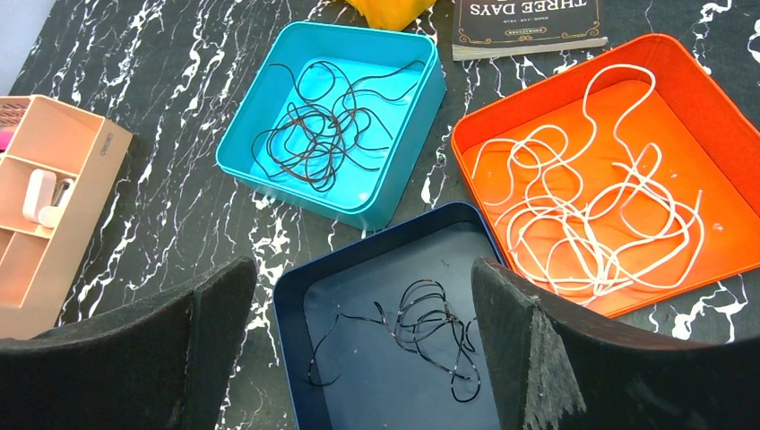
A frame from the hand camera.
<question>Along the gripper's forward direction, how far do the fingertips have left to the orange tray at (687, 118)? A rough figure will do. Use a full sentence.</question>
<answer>Moving straight along its axis, the tool tip reaches the level of the orange tray at (687, 118) after 7 in.</answer>
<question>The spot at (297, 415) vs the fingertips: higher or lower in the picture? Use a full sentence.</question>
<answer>The spot at (297, 415) is lower in the picture.</answer>
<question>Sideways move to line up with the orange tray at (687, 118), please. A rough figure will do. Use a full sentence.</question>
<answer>The sideways correction needed to align the end effector with the orange tray at (687, 118) is 10 in right.</answer>
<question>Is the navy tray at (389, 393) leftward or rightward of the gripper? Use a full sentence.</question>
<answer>With respect to the fingers, the navy tray at (389, 393) is located on the right.</answer>
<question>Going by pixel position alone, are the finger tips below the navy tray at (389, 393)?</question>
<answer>No.</answer>
